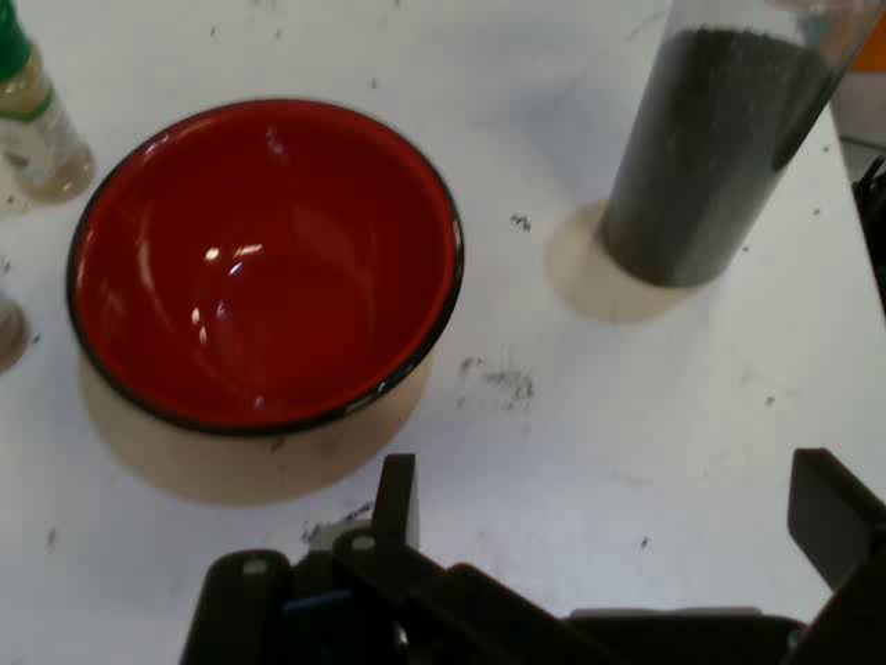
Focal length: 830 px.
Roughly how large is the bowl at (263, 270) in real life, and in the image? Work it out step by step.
Real span ≈ 15.4 cm
Edge pixels: (68, 267), (463, 267)
Span in the image = 463 − 68 = 395 px
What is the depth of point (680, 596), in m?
0.33
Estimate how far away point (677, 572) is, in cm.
33.6
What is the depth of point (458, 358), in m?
0.38
